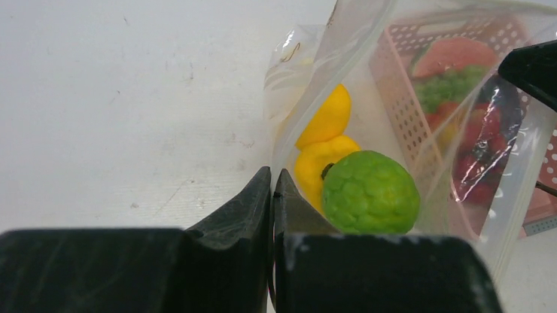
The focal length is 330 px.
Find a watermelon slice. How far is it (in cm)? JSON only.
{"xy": [455, 53], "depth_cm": 46.8}
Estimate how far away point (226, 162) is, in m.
0.419
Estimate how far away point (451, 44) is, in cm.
47.1
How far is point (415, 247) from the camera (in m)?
0.032
